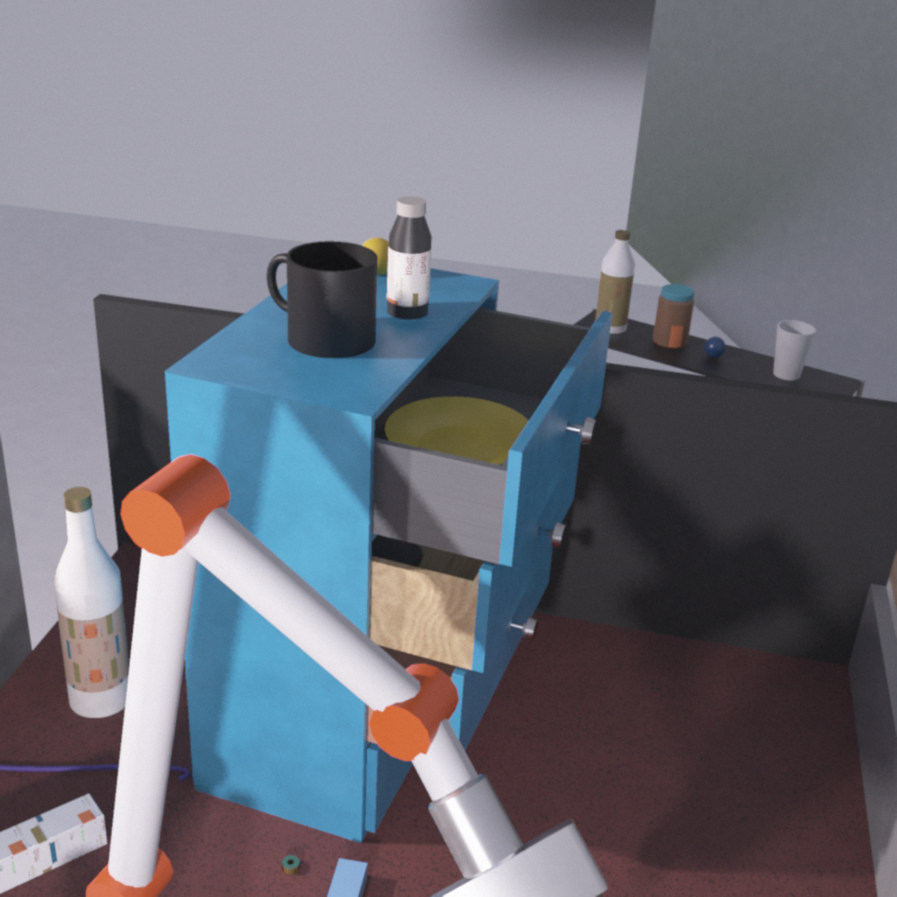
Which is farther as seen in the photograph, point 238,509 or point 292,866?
point 292,866

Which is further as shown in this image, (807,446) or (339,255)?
(807,446)

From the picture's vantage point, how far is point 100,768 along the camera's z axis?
138.8 centimetres

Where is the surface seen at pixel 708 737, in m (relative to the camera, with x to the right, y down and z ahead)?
(0.327, 0.364, 1.495)

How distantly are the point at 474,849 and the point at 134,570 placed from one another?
0.954 m

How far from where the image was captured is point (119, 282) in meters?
5.156

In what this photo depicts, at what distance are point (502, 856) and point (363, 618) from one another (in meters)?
0.310

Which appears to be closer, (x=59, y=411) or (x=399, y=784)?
(x=399, y=784)

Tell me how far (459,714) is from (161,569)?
0.430 metres

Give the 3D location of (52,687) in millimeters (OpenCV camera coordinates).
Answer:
(-504, 304, 1512)

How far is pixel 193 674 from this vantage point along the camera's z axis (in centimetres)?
128.7

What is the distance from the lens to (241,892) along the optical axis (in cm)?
124.8

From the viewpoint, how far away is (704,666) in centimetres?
161.9

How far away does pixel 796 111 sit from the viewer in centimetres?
433.9

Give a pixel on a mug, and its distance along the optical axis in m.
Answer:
[328,298], 1.133 m

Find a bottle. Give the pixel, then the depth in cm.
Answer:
(91, 615), 139.5 cm

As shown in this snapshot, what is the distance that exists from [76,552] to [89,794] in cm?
27.1

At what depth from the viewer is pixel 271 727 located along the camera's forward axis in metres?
1.282

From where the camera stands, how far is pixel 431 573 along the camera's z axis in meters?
1.136
